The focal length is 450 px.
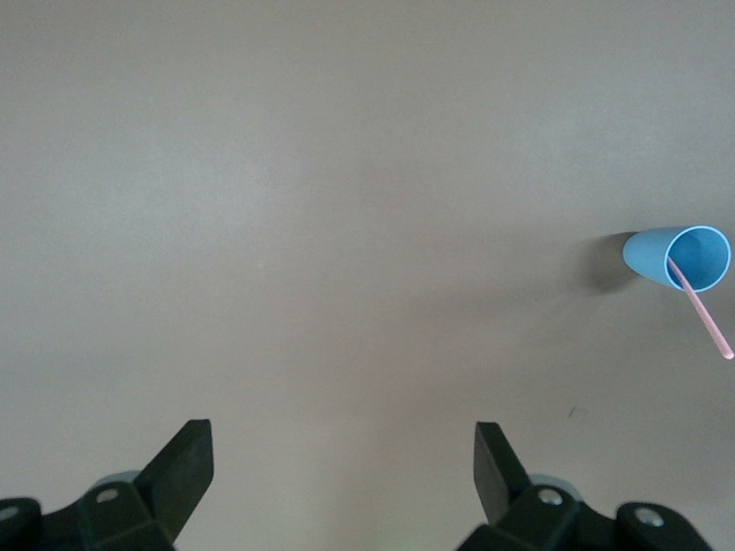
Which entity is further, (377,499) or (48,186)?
(377,499)

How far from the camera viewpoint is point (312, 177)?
0.584 meters

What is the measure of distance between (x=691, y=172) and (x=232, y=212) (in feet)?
2.042

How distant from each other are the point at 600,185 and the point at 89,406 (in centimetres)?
77.0

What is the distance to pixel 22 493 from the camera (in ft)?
2.083

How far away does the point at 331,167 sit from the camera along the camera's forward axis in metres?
0.582

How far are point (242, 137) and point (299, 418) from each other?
391 mm

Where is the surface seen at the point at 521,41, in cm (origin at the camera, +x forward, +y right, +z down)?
(56.8, 19.4, -30.7)

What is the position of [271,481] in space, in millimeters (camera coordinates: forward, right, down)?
(646, -145, 293)

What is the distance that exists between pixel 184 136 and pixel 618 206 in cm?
58.5

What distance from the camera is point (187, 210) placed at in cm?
58.4

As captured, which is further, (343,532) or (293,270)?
(343,532)

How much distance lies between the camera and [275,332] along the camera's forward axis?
0.613 metres

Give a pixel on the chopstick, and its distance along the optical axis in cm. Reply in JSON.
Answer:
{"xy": [701, 311], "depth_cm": 48.3}

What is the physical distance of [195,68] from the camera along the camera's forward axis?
55.9 cm

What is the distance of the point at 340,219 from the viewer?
1.946 ft

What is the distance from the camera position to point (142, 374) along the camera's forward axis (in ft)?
2.019
